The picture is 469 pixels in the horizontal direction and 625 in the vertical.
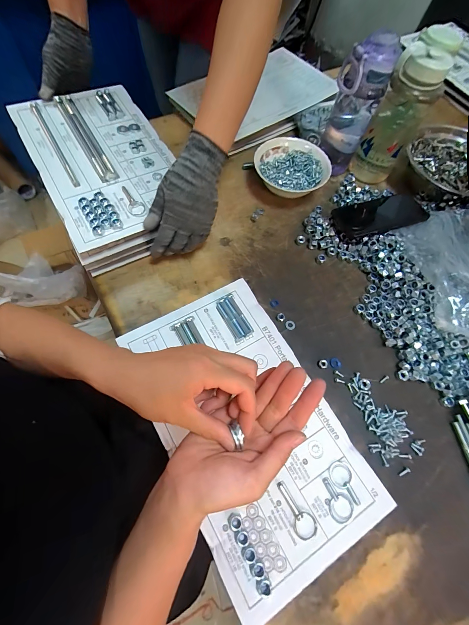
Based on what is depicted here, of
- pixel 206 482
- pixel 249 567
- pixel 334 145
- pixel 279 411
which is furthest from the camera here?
pixel 334 145

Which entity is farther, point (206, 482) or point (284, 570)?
point (284, 570)

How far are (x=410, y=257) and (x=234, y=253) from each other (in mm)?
309

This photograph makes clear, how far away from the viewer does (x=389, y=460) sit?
1.182 feet

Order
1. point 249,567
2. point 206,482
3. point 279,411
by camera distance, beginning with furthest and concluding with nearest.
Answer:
point 249,567 > point 279,411 > point 206,482

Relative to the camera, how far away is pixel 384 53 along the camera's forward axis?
423mm

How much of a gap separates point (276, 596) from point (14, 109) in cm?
85.3

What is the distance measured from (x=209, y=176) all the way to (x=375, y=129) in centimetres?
36.5

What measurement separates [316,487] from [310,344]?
0.20 metres

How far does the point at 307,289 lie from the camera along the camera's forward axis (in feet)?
1.53

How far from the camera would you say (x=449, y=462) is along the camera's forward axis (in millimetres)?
367

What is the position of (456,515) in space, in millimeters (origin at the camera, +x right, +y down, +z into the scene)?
(288, 265, 342)

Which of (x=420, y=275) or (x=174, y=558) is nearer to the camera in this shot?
(x=174, y=558)

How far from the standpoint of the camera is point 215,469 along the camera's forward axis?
21.2 cm

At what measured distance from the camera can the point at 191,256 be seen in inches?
18.75

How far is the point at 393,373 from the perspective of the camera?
0.41 m

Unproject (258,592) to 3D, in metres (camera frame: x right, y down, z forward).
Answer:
(0.027, 0.310, 0.288)

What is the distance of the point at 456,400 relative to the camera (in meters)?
0.39

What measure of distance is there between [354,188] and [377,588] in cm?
64.5

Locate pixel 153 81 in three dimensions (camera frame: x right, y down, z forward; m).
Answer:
(-0.292, -0.833, 0.968)

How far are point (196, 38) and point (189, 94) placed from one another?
0.636 feet

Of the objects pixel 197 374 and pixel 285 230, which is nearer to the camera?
pixel 197 374

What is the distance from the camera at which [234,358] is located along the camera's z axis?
0.794 ft
